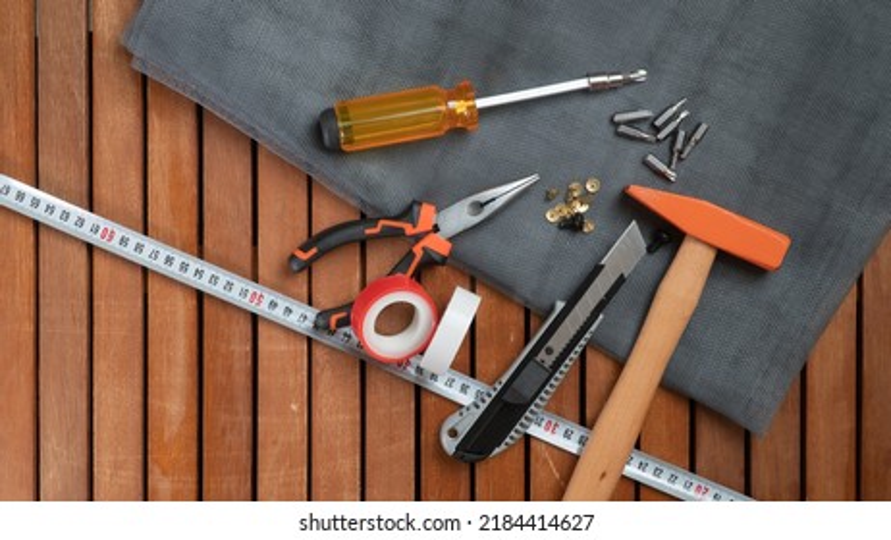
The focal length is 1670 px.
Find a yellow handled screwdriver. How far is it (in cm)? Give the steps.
Location: (434, 112)
Edges: (323, 132), (643, 74)
Size in pixels = √((643 − 323)² + (132 − 74)²) = 325 px
True size ≈ 19.8 cm
Depth = focal length × true size / size in pixels = 1670 × 19.8 / 325 = 101.7 cm
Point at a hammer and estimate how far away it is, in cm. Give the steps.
Location: (664, 328)
Edges: (579, 498), (722, 209)
Size in pixels = √((722 − 579)² + (498 − 209)²) = 322 px
True size ≈ 20.1 cm
Depth = focal length × true size / size in pixels = 1670 × 20.1 / 322 = 104.2 cm
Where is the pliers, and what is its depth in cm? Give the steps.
Location: (413, 228)
Edges: (294, 270), (537, 180)
Size in pixels = √((537 − 294)² + (270 − 180)²) = 259 px
True size ≈ 15.9 cm
Depth = focal length × true size / size in pixels = 1670 × 15.9 / 259 = 102.5 cm
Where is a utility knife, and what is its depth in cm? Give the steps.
Location: (540, 361)
Edges: (459, 459), (643, 238)
Size in pixels = √((643 − 459)² + (459 − 238)²) = 288 px
True size ≈ 17.9 cm
Depth = focal length × true size / size in pixels = 1670 × 17.9 / 288 = 103.8 cm
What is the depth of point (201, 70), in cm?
102.4
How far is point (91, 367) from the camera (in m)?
1.046
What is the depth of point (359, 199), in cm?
104.1
